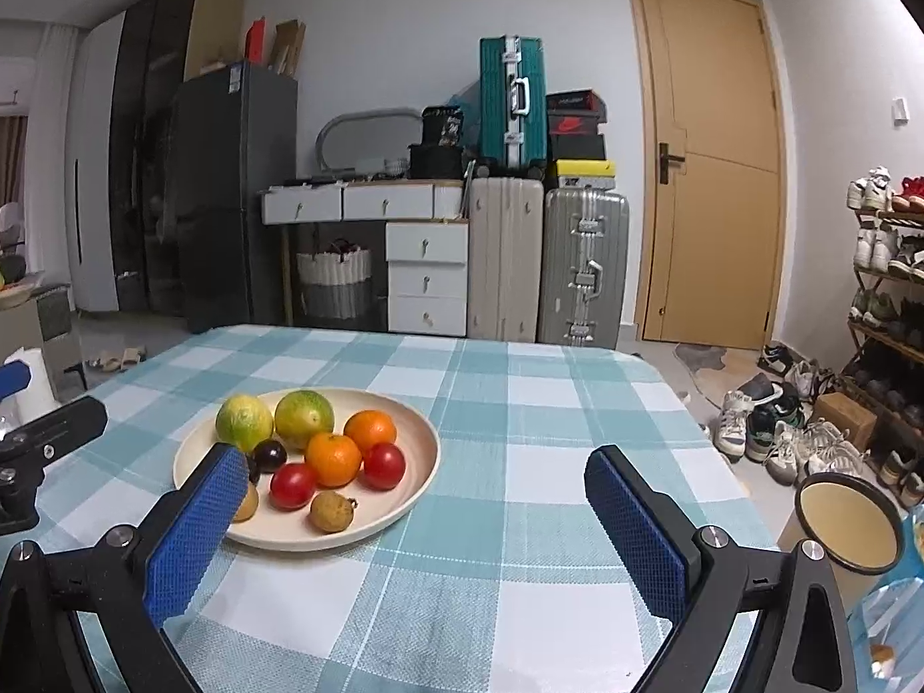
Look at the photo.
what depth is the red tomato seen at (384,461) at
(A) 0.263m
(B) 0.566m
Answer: A
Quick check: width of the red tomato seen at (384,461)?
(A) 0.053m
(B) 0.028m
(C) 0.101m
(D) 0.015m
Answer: B
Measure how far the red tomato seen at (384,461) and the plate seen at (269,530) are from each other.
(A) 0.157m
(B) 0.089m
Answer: B
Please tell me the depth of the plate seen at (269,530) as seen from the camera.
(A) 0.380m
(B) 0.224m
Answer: B
